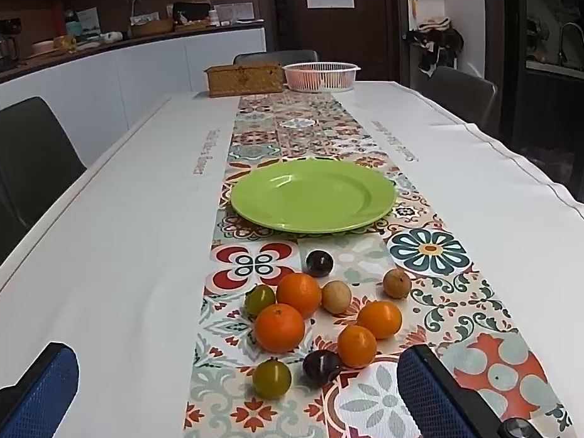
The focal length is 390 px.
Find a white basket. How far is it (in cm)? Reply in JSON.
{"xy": [320, 75], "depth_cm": 114.4}
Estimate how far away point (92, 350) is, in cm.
32.1
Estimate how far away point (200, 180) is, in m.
0.625
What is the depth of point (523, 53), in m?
1.524
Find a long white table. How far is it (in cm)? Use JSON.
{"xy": [116, 262], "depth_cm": 44.1}
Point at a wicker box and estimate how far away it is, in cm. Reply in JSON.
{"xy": [244, 78], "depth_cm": 121.9}
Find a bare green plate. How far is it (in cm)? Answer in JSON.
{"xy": [312, 194], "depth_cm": 52.8}
